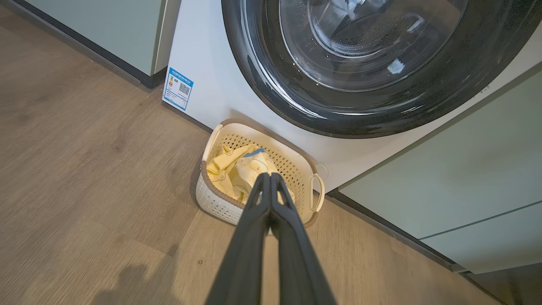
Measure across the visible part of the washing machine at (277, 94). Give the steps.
Real span ~ 73.8 cm
Opposite edges: (163, 94), (488, 94)
Apparent span = 488 - 163 = 325 px
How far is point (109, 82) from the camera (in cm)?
58.0
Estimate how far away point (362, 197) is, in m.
0.658
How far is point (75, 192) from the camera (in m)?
0.402
